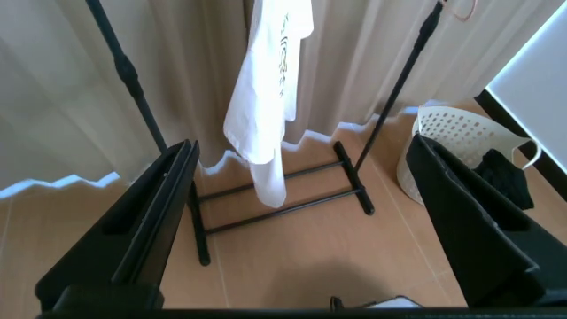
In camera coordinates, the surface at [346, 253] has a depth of 47.7 inches.
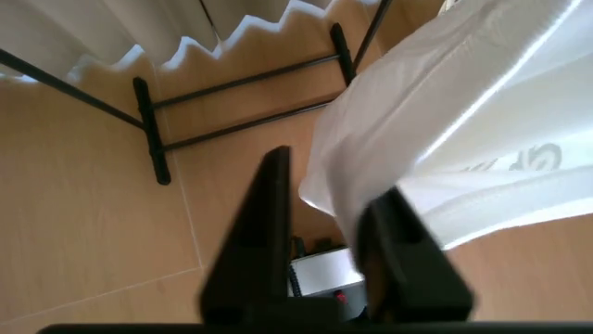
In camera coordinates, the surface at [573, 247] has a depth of 39.8 inches.
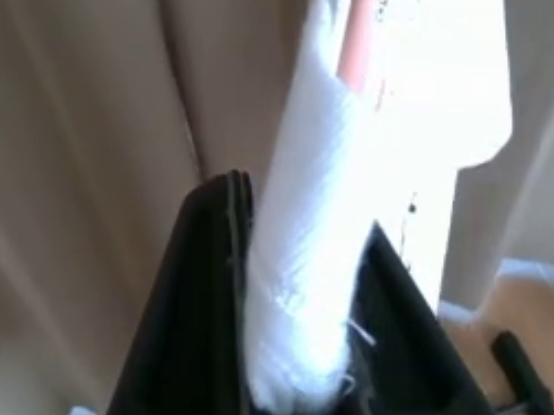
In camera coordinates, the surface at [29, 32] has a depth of 22.3 inches.
